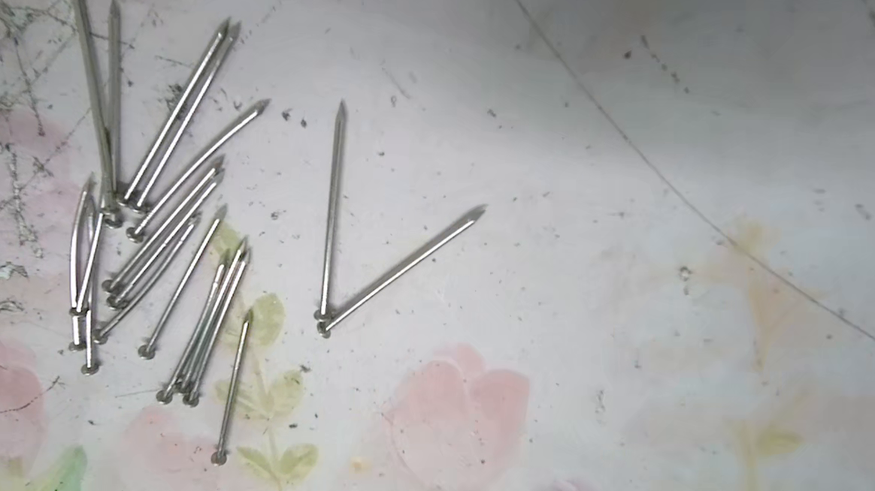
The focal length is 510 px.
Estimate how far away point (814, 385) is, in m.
0.175
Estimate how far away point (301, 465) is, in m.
0.227
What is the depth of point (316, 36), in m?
0.162
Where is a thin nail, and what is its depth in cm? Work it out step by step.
Location: (432, 245)
Edge pixels: (320, 331), (482, 205)
Apparent span = √((482 - 320)² + (331 - 205)²) = 205 px
Real span ≈ 7.6 cm
Depth = focal length × real span / apparent span = 510 × 7.6 / 205 = 18.9 cm
